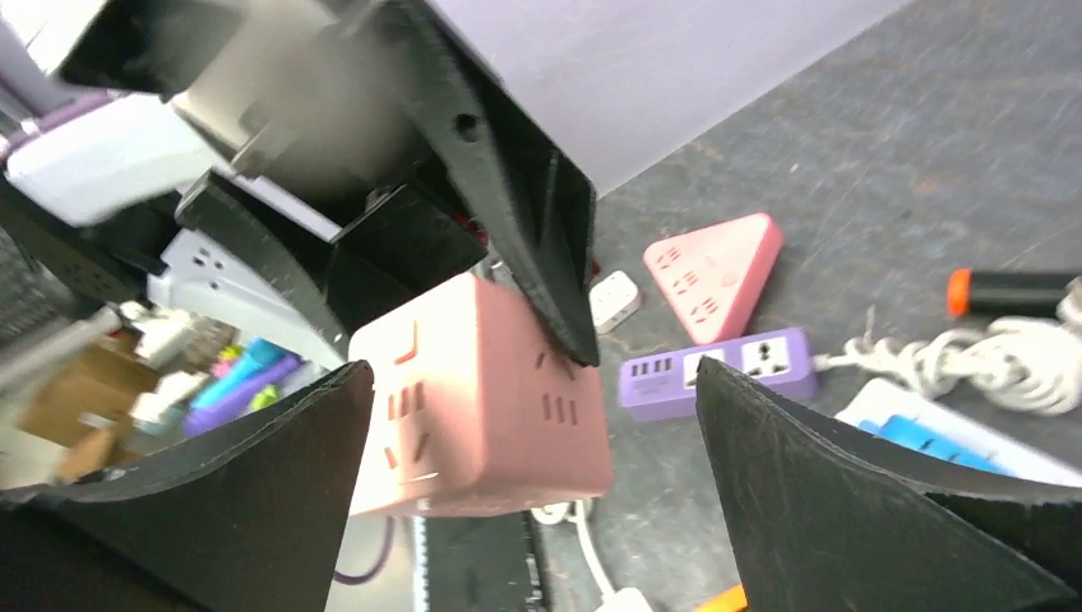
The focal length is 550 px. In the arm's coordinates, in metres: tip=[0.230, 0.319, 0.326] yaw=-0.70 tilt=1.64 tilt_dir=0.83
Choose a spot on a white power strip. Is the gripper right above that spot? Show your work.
White power strip: pixel (884, 400)
Going straight down, the gripper lands at: (564, 402)
Offset right in the image ~ 0.105 m
Offset up in the image ~ 0.121 m
Image right, in the arm's axes = (cos(yaw), sin(yaw)) = (cos(-0.70), sin(-0.70)) = (0.765, -0.644)
Image up, in the arm's axes = (-sin(yaw), cos(yaw)) = (0.644, 0.765)
Move = offset right * image right + offset up * image up = 0.105 * (0.765, -0.644) + 0.121 * (0.644, 0.765) = (0.158, 0.025) m
Target = tip + move = (0.230, 0.319) + (0.158, 0.025) = (0.388, 0.344) m
Length of the move = sqrt(0.158**2 + 0.025**2) = 0.160 m
Lined up (within 0.02 m)? 0.160 >= 0.02, so no
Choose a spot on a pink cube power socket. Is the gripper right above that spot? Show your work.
Pink cube power socket: pixel (486, 446)
Going straight down, the gripper lands at: (564, 402)
Offset right in the image ~ -0.010 m
Offset up in the image ~ -0.022 m
Image right, in the arm's axes = (cos(yaw), sin(yaw)) = (cos(-0.70), sin(-0.70)) = (0.765, -0.644)
Image up, in the arm's axes = (-sin(yaw), cos(yaw)) = (0.644, 0.765)
Move = offset right * image right + offset up * image up = -0.010 * (0.765, -0.644) + (-0.022) * (0.644, 0.765) = (-0.022, -0.010) m
Target = tip + move = (0.230, 0.319) + (-0.022, -0.010) = (0.208, 0.309) m
Length of the move = sqrt((-0.022)**2 + (-0.010)**2) = 0.024 m
Lined up (within 0.02 m)? 0.024 >= 0.02, so no
